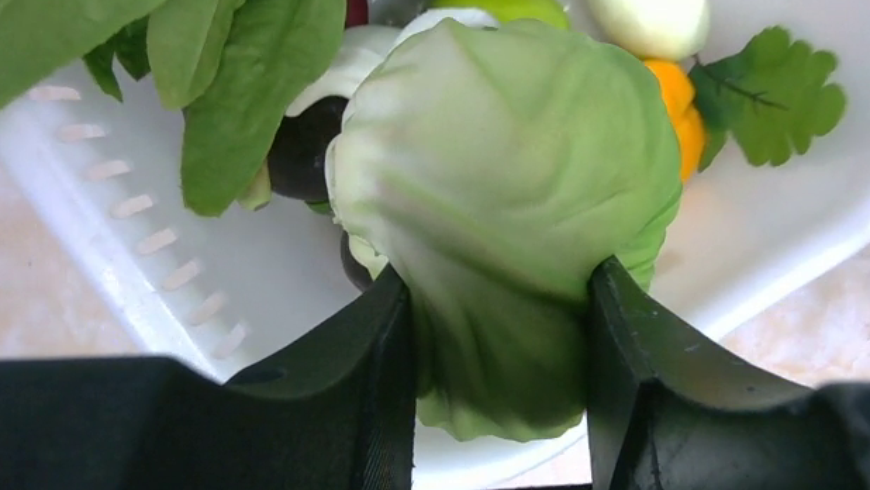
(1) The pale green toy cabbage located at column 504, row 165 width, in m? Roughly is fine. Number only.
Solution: 0.07
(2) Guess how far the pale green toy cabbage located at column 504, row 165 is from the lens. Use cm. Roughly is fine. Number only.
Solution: 11
